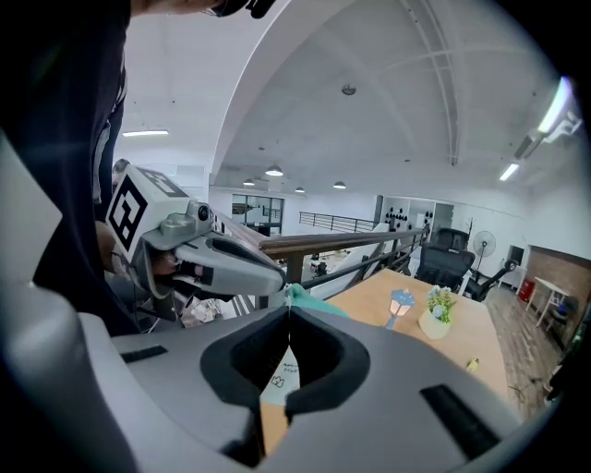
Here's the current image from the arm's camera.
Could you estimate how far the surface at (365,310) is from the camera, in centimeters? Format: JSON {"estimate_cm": 49.6}
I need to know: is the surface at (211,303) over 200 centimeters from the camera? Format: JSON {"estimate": false}
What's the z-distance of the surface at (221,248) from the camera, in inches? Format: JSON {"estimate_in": 6.4}
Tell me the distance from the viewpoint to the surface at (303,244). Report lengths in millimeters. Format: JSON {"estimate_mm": 542}
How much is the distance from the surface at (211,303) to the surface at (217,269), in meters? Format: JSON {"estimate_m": 1.205}
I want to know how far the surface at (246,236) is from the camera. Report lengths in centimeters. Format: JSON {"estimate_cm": 56.7}
